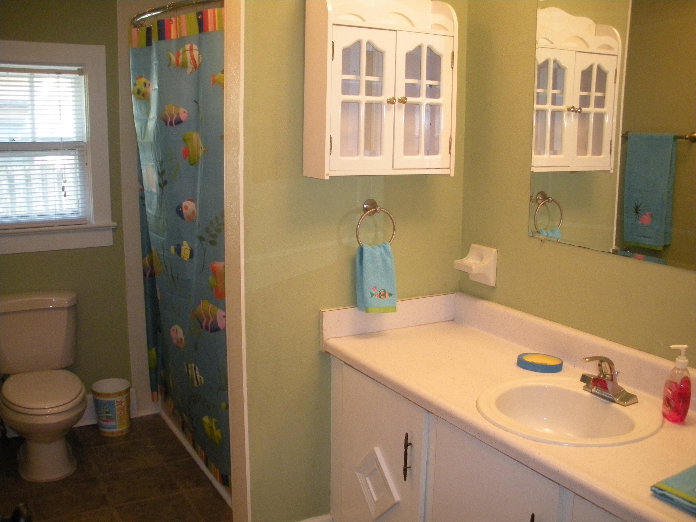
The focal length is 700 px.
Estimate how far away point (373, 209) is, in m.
2.313
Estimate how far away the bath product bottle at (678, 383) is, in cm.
169.5
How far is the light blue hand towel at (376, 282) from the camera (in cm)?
236.2
